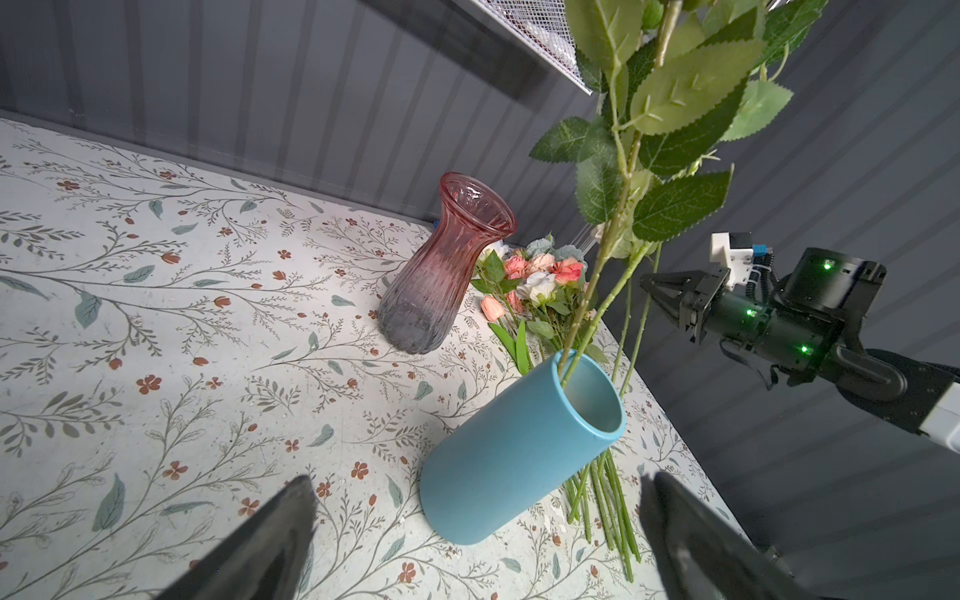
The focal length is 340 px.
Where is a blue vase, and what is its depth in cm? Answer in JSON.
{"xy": [518, 448], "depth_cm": 25.7}
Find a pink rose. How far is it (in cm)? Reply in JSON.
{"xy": [491, 307], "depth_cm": 59.7}
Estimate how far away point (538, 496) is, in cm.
27.9
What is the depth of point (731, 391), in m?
0.68
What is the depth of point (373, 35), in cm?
48.4
